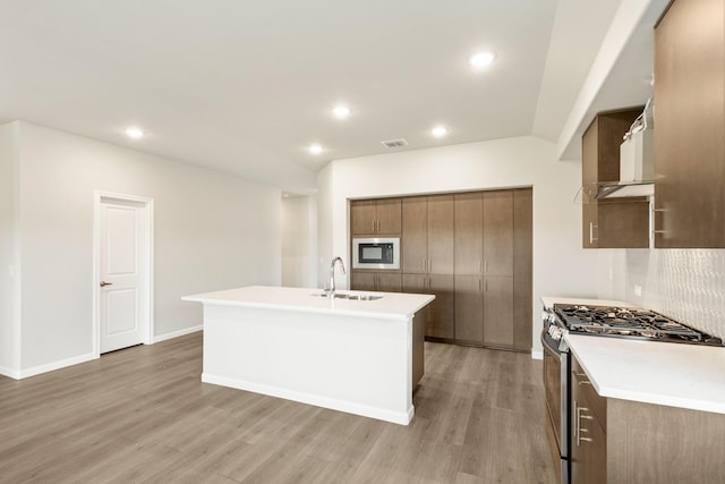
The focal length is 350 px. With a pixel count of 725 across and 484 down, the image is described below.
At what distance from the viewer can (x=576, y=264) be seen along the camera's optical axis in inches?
157

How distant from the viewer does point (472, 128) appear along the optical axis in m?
3.90

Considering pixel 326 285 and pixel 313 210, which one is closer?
pixel 326 285

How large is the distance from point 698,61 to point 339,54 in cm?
186

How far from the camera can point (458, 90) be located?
114 inches

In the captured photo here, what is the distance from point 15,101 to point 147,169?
5.68 ft

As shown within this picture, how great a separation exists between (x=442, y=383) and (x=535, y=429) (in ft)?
3.29

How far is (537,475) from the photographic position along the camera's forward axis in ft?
6.79

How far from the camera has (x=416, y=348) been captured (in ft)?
10.1

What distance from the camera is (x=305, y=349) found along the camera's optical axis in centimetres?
307

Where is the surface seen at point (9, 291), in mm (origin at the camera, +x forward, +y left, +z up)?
(3668, 3751, -530)

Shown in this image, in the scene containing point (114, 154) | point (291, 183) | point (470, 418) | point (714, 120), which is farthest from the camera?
point (291, 183)

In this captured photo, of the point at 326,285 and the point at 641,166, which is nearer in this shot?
the point at 641,166

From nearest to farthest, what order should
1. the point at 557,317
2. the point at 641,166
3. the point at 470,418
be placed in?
the point at 641,166 → the point at 557,317 → the point at 470,418

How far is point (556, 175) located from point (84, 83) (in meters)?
4.72

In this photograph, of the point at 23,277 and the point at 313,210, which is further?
the point at 313,210

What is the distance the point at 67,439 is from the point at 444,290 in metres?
4.06

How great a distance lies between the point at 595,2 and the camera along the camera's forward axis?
176 cm

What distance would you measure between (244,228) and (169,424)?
13.5ft

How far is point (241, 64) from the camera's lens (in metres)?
2.44

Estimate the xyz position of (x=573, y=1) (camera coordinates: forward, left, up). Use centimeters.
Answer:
(178, -109, 124)

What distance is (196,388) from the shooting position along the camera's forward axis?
11.0 feet

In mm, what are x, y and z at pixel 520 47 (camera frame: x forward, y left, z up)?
(2238, -1025, 1264)
